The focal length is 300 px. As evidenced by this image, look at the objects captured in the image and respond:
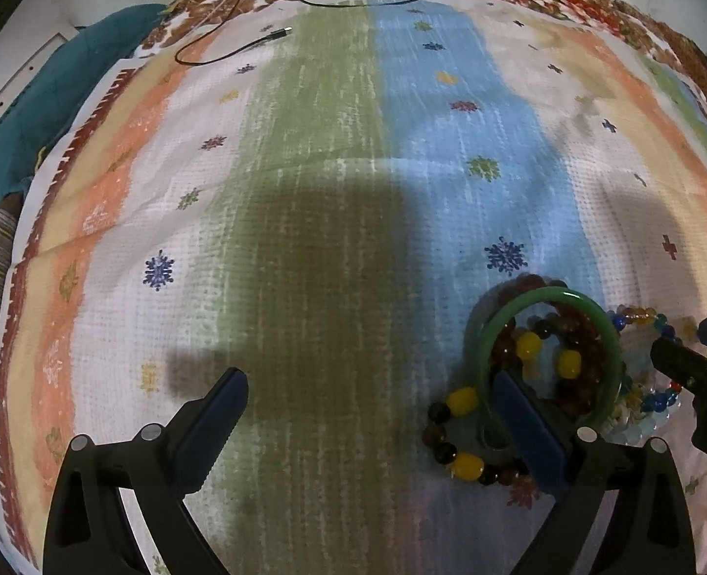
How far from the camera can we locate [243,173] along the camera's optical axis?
0.173 metres

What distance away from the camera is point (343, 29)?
0.245 meters

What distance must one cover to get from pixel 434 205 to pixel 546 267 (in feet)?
0.221

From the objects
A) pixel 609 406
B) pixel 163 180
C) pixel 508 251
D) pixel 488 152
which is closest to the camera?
pixel 609 406

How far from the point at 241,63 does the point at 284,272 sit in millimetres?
264

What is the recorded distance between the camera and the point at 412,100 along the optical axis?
0.184m

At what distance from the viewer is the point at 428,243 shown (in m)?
0.142

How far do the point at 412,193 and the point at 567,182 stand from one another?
102mm

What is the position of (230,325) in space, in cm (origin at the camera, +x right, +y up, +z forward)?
(-5.8, -1.8, 13.3)

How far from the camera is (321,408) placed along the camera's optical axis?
0.390 ft

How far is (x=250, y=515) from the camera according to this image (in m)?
0.101

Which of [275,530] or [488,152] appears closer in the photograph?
[275,530]

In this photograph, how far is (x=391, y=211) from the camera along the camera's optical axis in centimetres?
15.0

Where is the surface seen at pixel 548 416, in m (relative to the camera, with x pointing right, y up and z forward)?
(0.057, -0.038, 0.069)

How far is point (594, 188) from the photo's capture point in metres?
0.141

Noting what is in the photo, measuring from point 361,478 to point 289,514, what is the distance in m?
0.037

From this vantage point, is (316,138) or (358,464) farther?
(316,138)

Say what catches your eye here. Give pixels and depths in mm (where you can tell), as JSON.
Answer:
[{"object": "striped cloth", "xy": [325, 171], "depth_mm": 161}, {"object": "thin black cable", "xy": [273, 35]}, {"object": "teal fabric", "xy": [16, 127]}, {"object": "brown-and-yellow beaded bracelet", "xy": [462, 401]}]
